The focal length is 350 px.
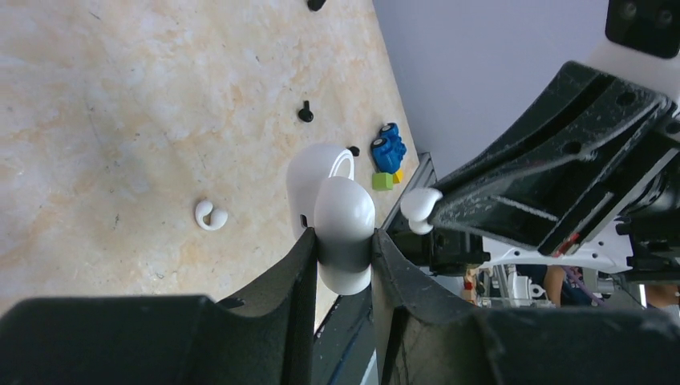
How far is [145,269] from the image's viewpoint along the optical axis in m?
0.25

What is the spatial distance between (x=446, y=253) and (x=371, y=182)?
0.16 metres

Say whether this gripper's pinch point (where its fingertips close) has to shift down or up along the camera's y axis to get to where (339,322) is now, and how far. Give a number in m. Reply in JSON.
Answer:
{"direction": "down", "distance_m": 0.149}

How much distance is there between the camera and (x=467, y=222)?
192mm

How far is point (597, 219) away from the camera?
0.639ft

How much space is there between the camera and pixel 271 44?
1.306 feet

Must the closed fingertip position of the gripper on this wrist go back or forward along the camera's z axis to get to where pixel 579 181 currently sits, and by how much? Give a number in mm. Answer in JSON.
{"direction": "forward", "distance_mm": 39}

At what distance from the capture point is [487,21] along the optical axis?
2.068ft

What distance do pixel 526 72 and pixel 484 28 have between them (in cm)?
11.5

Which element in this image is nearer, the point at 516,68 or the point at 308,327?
the point at 308,327

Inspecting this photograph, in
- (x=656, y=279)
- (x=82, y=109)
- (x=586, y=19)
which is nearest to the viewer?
(x=82, y=109)

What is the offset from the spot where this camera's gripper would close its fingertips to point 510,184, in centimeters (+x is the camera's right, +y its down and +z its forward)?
(8.8, -2.3, 3.5)

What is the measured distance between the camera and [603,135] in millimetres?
171

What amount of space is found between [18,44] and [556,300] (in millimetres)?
1627

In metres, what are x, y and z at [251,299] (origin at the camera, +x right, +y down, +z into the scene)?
(-0.021, 0.023, 0.076)

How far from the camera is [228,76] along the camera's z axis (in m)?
0.34

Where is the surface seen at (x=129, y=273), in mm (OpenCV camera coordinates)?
(-154, 57, 244)

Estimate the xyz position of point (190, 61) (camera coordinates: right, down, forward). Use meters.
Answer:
(-0.137, -0.116, 0.304)

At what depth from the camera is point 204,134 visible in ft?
1.01

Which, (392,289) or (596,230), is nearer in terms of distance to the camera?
(392,289)

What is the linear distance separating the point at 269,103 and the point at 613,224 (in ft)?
1.57

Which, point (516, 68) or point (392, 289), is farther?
point (516, 68)

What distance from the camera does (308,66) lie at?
1.487 ft

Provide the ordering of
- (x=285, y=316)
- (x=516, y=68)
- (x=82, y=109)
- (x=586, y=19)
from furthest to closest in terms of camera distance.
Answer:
1. (x=516, y=68)
2. (x=586, y=19)
3. (x=82, y=109)
4. (x=285, y=316)

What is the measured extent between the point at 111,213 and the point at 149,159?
0.05 m

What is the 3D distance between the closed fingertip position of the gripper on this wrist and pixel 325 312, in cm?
30.9

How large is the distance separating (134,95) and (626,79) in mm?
323
